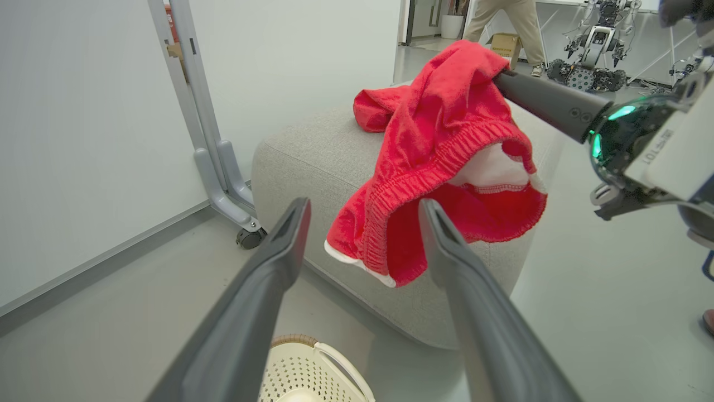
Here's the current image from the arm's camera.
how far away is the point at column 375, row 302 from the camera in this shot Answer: The distance between the lens and the point at column 375, row 302 is 48.2 cm.
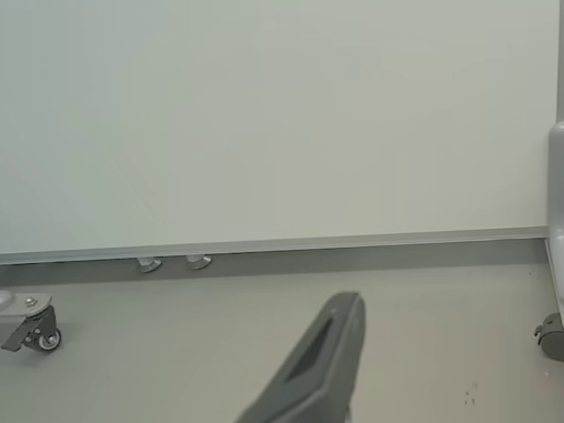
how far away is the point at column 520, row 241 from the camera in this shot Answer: The distance between the lens and the point at column 520, row 241 is 80.7 cm.
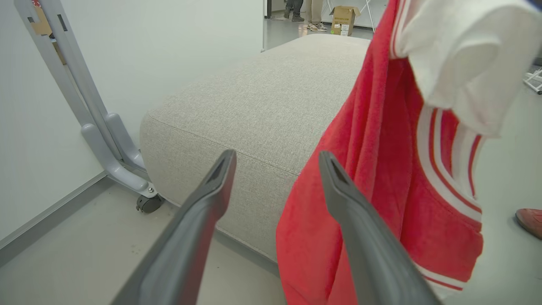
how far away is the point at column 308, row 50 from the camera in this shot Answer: The distance between the lens and the point at column 308, row 50 is 70.5 cm.
